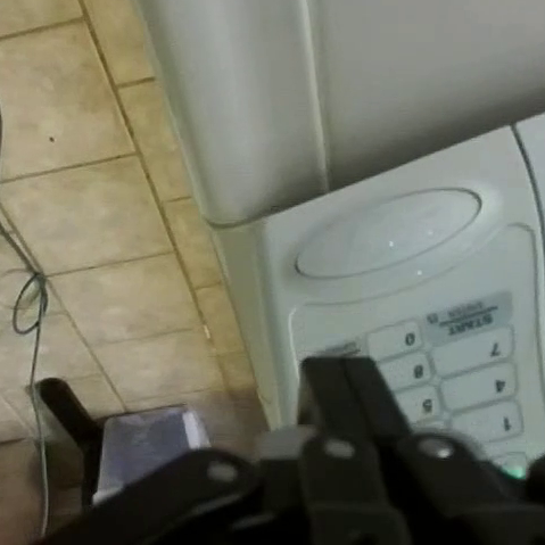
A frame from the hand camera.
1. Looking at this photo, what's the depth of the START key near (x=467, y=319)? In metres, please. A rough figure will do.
0.26 m
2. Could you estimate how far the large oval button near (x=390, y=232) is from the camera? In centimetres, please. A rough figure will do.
28 cm
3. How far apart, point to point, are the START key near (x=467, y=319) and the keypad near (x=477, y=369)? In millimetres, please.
17 mm
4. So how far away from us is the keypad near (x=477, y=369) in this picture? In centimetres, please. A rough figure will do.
25 cm
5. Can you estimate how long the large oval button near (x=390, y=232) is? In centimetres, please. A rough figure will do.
6 cm
